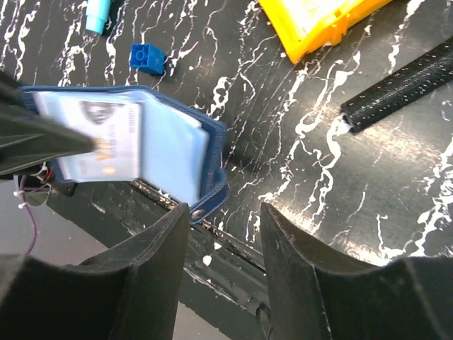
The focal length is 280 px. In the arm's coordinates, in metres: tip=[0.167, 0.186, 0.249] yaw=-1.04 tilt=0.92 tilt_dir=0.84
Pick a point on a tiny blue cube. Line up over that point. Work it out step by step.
Tiny blue cube: pixel (146, 57)
Spot straight below the gripper: (290, 187)
Error right in the image: about -0.196 m
Error up in the image: about 0.185 m
Image right, in the arm's axes = (cos(yaw), sin(yaw)) = (cos(-1.04), sin(-1.04)) = (0.506, -0.862)
Image up, in the arm's axes = (-sin(yaw), cos(yaw)) = (0.862, 0.506)
Move = error right * image right + error up * image up = -0.196 * (0.506, -0.862) + 0.185 * (0.862, 0.506) = (0.060, 0.263) m
Target = tip + move = (0.167, 0.186) + (0.060, 0.263) = (0.227, 0.449) m
Distance to move = sqrt(0.060^2 + 0.263^2) = 0.270 m
Already lined up (within 0.02 m)? 0.270 >= 0.02, so no
